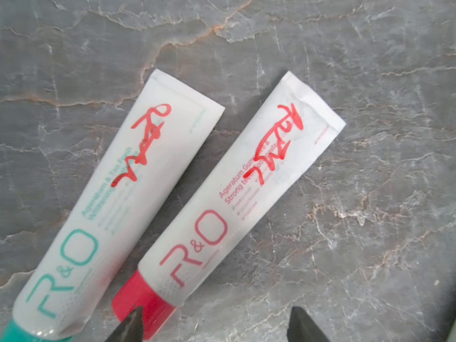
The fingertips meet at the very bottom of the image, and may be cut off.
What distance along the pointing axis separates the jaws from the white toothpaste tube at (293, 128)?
6.5cm

